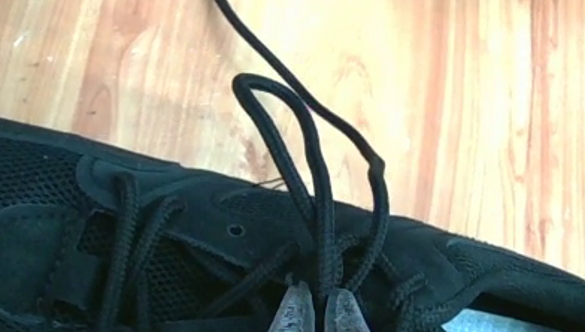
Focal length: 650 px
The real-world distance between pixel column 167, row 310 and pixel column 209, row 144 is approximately 4.3 inches.
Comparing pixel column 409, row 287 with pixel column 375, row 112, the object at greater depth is pixel column 375, row 112.
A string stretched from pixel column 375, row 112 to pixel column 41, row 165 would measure 6.3 inches.
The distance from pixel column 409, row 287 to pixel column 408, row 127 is 5.8 inches.
